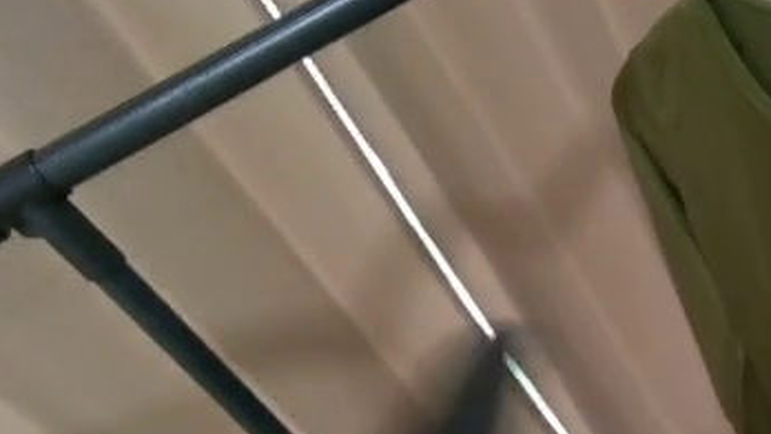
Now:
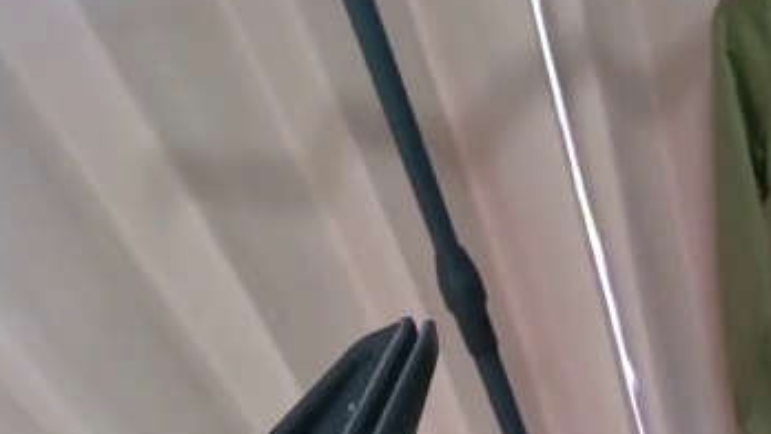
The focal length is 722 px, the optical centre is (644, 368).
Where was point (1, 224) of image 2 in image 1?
out of view
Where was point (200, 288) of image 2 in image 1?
out of view
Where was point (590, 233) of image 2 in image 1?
[516, 376]
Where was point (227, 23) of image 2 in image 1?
[71, 300]
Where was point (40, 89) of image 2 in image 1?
out of view
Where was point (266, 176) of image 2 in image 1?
[165, 425]
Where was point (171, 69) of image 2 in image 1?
[31, 358]
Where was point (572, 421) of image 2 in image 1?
out of view
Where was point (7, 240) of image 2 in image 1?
out of view
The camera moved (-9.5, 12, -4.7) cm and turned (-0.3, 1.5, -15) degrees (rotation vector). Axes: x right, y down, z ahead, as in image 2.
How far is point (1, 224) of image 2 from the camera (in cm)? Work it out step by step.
Match in image 1: out of view, so can't triangulate
Depth by eye ≈ 69.0 cm
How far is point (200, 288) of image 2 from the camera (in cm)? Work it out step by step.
Match in image 1: out of view, so can't triangulate
Depth by eye ≈ 76.9 cm
